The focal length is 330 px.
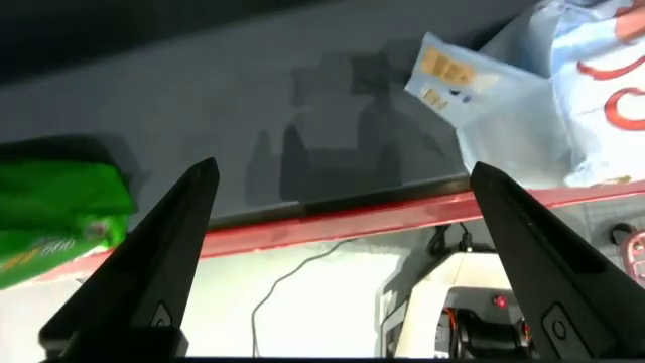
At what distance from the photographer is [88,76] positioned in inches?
10.21

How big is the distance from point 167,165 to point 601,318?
0.25 m

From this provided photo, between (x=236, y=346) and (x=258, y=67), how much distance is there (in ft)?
3.99

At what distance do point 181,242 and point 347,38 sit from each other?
184 mm

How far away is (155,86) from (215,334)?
1.18 m

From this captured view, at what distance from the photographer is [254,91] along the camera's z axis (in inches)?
9.35

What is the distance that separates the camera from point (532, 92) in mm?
126

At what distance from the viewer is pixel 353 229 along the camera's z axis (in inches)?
9.12

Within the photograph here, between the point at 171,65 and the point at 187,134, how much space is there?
5.7 centimetres

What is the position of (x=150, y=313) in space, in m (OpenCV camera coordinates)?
(-0.042, 0.031, 0.080)

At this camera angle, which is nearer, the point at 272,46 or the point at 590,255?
the point at 590,255

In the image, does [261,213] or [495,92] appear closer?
[495,92]

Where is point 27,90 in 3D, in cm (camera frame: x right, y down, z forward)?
(-23.3, -7.7, 26.1)

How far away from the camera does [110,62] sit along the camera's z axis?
258mm

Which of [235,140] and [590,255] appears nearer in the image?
[590,255]

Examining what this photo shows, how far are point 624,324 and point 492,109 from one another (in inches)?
4.39

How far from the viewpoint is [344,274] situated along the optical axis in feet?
3.74

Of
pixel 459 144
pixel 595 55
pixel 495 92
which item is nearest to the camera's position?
pixel 595 55

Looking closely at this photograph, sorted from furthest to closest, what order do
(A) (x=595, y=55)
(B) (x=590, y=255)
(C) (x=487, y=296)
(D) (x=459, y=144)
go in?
1. (C) (x=487, y=296)
2. (D) (x=459, y=144)
3. (A) (x=595, y=55)
4. (B) (x=590, y=255)

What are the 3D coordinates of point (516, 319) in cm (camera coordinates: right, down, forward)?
(49.6, 33.5, 82.1)

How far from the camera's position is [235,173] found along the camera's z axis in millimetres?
236

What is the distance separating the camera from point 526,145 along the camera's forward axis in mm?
142

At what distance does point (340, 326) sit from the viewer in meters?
1.16
